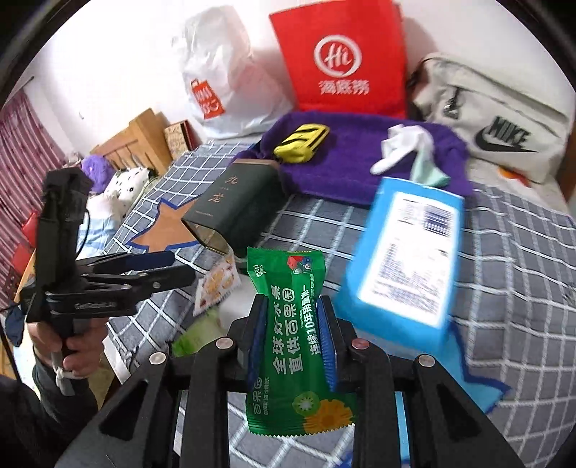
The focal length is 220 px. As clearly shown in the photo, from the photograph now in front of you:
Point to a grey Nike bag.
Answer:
(497, 122)

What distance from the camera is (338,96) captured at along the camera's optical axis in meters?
0.351

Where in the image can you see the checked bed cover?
(522, 270)

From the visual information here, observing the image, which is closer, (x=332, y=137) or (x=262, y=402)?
(x=262, y=402)

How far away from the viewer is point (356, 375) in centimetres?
6.3

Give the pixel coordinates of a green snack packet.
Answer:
(292,324)

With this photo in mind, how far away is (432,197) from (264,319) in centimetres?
18.3

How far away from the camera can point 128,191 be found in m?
0.964

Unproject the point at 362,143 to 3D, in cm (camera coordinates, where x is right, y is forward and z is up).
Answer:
(12.1, 34.5, 17.7)

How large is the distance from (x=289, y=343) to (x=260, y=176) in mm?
205

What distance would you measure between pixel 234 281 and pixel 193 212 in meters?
0.111

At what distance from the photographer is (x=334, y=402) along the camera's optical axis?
7.6cm

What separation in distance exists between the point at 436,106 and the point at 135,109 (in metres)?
1.224

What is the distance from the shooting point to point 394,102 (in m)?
0.308

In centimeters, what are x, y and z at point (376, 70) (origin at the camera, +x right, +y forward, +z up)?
(14.3, 27.2, 30.0)

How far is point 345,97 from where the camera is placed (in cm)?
34.7

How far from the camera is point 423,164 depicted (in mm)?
249

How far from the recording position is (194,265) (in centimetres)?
27.8

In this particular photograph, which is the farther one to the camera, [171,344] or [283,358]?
[171,344]

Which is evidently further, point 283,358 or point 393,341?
point 393,341
